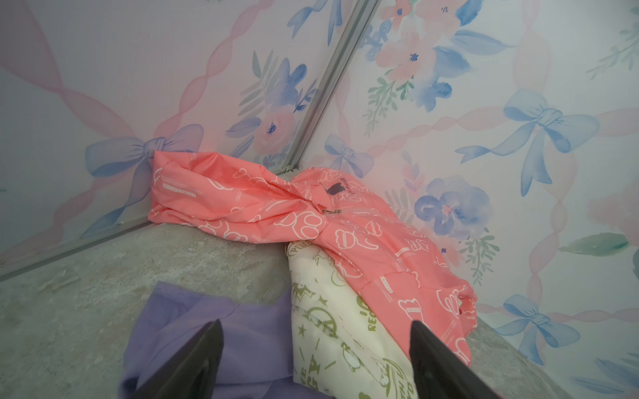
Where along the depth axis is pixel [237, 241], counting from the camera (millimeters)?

Approx. 344 millimeters.

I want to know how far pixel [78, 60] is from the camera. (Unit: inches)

Approx. 7.3 inches.

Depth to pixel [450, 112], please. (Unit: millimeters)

Approx. 474 millimeters.

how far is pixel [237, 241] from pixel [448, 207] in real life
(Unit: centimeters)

Approx. 47.4 centimeters.

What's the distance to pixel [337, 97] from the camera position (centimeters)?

Approx. 56.7 centimeters.

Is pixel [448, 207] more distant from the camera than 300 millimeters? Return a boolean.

True

